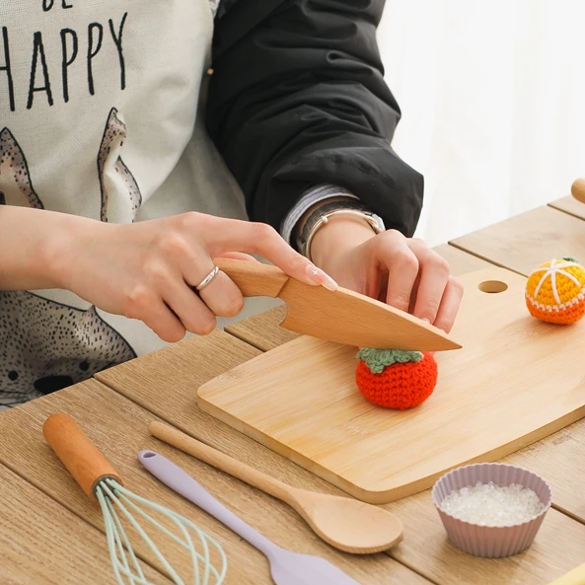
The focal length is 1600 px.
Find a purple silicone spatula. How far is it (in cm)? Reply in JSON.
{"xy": [281, 562], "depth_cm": 94.9}
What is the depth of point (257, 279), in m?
1.05
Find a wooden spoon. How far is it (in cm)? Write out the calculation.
Location: (308, 503)
Edge pixels: (148, 426), (395, 545)
Apparent size = √((395 - 148)² + (545 - 426)²) = 274 px
True size ≈ 16.9 cm
Distance = focal length · true size / apparent size = 1600 · 16.9 / 274 = 98.7 cm
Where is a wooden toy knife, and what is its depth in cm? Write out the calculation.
Location: (336, 311)
Edge pixels: (214, 263), (457, 348)
Apparent size = √((457 - 214)² + (348 - 263)²) = 257 px
True size ≈ 17.0 cm
Distance = focal length · true size / apparent size = 1600 · 17.0 / 257 = 105.8 cm
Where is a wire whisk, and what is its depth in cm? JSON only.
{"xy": [136, 522], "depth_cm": 97.0}
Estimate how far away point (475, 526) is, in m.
0.94
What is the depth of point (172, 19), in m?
1.28
